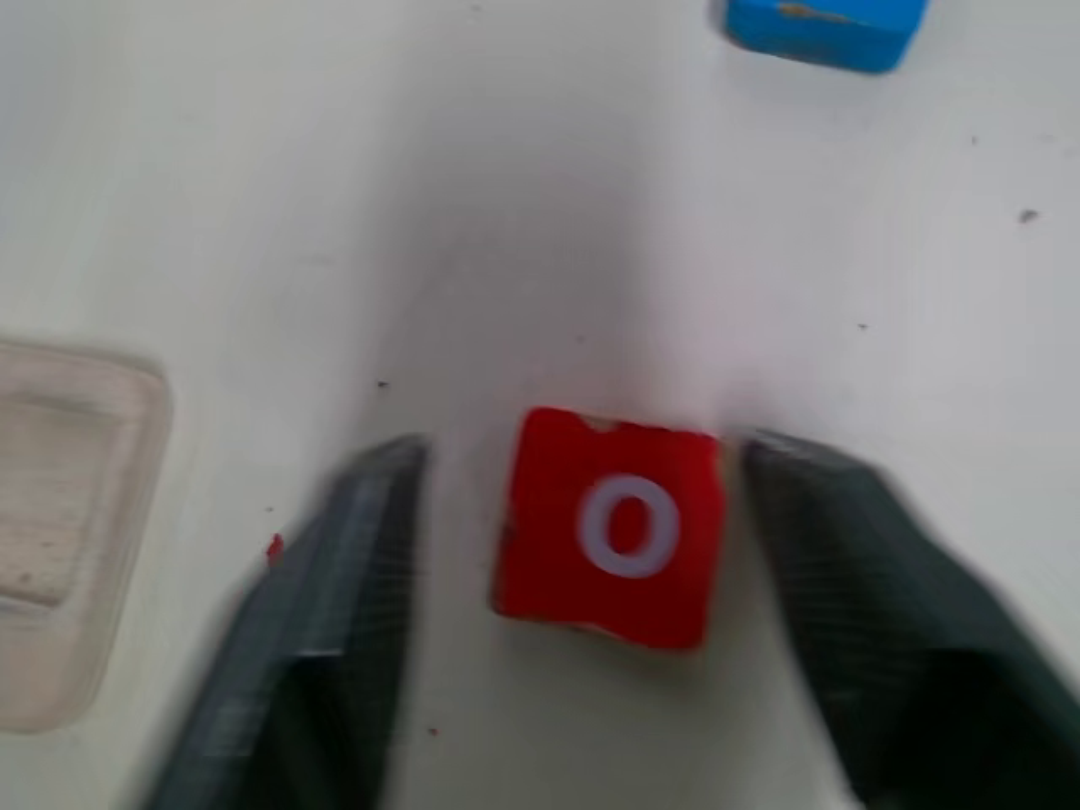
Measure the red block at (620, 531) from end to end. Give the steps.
Real span ≈ 3.1 cm
Edges: (507, 512), (719, 548)
Apparent span = √((719 − 507)² + (548 − 512)²) = 215 px
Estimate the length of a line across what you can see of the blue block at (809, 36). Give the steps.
Real span ≈ 2.9 cm
Edges: (733, 36), (912, 36)
Apparent span = 912 − 733 = 179 px
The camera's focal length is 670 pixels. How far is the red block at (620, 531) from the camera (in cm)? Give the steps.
Depth = focal length × real span / apparent span = 670 × 3.1 / 215 = 9.7 cm
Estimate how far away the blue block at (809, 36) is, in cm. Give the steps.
Depth = focal length × real span / apparent span = 670 × 2.9 / 179 = 10.9 cm
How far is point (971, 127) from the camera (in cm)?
11.2
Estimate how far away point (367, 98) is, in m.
0.129
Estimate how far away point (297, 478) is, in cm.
11.6
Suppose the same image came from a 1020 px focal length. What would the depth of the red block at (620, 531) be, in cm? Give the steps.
Depth = focal length × real span / apparent span = 1020 × 3.1 / 215 = 14.7 cm
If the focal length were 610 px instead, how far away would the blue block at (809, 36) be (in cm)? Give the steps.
Depth = focal length × real span / apparent span = 610 × 2.9 / 179 = 9.9 cm
